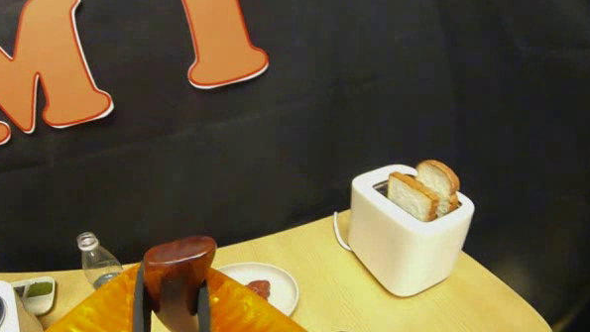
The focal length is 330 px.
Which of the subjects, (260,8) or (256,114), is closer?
(260,8)

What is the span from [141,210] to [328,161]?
0.41m

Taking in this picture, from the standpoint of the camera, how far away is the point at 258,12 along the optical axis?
521 mm

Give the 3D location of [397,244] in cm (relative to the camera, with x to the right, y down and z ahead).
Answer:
(14.6, 11.8, 40.4)

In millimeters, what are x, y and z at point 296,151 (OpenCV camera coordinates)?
(4, -34, 655)

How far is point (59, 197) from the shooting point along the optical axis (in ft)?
1.72

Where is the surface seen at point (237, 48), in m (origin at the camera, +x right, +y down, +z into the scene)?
(-0.094, -0.242, 0.536)

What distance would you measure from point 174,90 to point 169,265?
502mm

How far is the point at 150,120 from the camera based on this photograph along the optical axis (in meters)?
0.53

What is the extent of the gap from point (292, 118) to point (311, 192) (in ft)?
0.65

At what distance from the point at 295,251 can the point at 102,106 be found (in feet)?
1.58

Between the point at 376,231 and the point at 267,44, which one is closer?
the point at 376,231

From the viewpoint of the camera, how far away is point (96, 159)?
52.1 cm

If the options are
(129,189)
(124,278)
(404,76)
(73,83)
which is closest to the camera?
(124,278)

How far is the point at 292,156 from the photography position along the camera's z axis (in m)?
0.66

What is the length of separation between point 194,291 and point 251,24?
1.770 ft

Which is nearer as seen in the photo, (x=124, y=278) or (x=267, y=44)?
(x=124, y=278)

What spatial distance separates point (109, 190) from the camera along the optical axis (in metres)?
0.55

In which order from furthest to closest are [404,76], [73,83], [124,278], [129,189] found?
[404,76]
[129,189]
[73,83]
[124,278]

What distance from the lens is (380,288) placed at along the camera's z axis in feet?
1.51

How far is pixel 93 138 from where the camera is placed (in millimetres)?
504

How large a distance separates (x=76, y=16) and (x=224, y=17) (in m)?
0.28

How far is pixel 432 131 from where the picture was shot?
0.72 metres
